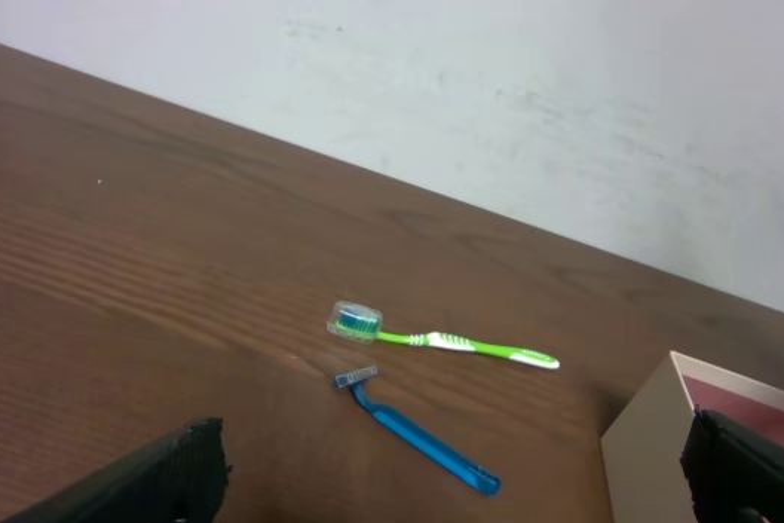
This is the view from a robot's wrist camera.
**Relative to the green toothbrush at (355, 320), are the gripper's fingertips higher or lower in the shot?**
lower

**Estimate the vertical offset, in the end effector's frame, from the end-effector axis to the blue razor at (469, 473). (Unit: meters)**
down 0.159 meters

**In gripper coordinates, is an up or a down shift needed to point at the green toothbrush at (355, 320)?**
down

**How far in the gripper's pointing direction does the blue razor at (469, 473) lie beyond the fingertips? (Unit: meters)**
0.129 meters

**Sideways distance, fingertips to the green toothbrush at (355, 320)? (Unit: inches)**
left 2.5 inches

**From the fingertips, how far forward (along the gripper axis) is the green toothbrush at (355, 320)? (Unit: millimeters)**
220 millimeters

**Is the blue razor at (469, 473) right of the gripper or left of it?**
right

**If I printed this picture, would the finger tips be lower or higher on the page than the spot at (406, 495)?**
higher

